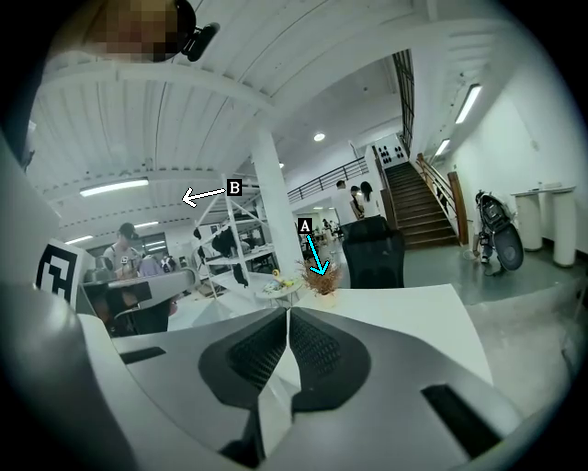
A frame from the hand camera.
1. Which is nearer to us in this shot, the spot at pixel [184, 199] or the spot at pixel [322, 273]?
spot at pixel [322, 273]
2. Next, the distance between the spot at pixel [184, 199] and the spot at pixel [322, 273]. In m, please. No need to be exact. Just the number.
4.1
